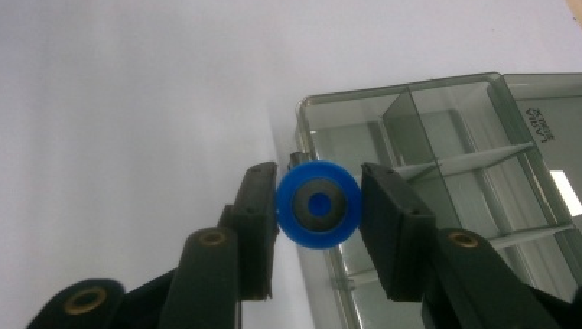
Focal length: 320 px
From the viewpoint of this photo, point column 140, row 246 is 6.8 inches away.
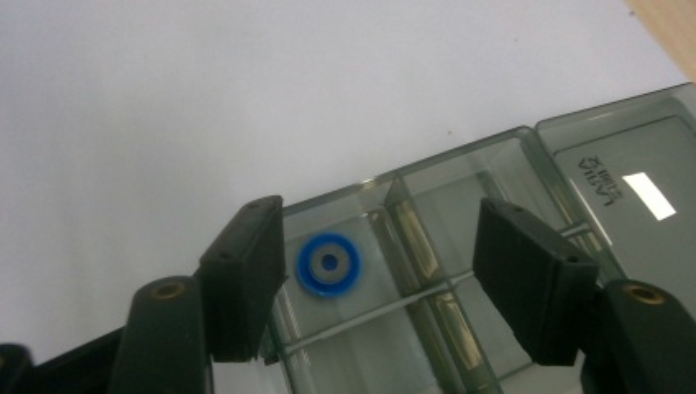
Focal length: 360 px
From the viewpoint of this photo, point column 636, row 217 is 7.3 inches away.
